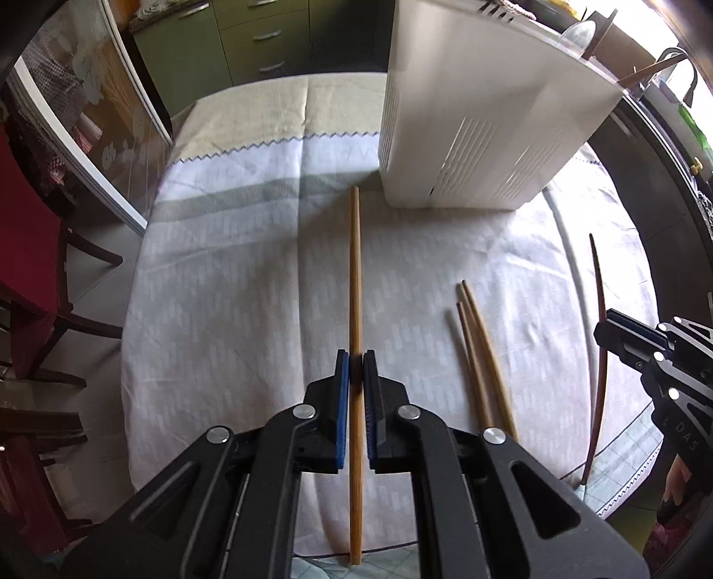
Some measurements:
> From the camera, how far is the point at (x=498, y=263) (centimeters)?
Somewhere near 19.5 cm.
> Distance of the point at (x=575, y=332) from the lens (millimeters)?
Roughly 181 mm.
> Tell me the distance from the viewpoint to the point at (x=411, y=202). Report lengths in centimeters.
Roughly 19.7 cm.
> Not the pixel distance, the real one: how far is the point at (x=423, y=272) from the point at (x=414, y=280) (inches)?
Somewhere around 0.4 in.
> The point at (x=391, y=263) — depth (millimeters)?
The point at (x=391, y=263) sits about 191 mm away.
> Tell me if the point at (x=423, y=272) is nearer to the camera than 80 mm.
Nope.
